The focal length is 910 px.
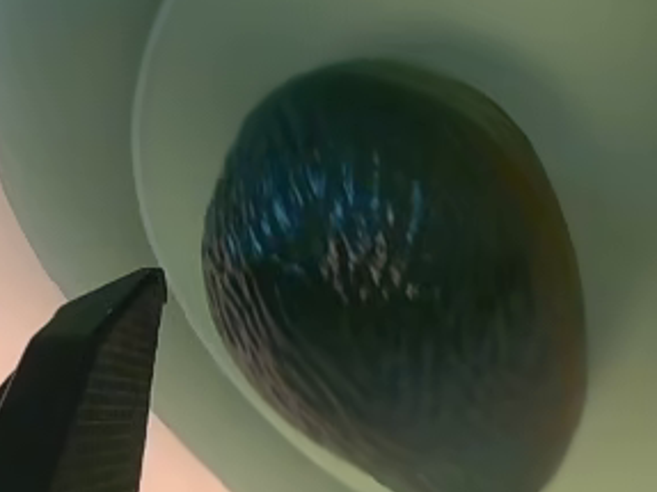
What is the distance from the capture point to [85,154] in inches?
6.88

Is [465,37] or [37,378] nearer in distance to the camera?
[37,378]

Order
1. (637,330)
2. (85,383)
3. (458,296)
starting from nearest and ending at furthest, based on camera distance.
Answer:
(85,383), (458,296), (637,330)

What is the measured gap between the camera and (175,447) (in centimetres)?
19.4

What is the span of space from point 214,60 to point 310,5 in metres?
0.021

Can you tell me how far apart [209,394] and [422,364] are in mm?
63

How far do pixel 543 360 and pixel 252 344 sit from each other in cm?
5.0

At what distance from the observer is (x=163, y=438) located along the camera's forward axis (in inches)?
7.63

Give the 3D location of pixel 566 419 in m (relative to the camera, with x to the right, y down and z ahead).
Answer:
(0.047, 0.034, 0.175)

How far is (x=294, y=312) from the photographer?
0.471 feet

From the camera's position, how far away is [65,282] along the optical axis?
18.3 centimetres

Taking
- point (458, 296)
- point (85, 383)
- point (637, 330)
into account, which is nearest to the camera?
point (85, 383)

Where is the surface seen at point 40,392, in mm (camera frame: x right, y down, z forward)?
(-30, 15, 95)

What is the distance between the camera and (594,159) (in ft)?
0.579

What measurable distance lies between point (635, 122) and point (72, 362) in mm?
122

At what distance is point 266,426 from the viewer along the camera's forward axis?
0.194m

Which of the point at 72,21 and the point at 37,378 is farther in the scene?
the point at 72,21

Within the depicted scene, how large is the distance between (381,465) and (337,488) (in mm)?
47

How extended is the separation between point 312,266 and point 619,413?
3.61 inches

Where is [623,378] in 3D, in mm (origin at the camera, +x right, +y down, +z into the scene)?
(64, 29, 192)

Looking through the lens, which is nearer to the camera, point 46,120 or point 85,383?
point 85,383

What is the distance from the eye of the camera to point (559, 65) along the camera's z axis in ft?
0.559

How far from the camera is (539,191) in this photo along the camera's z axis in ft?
0.525
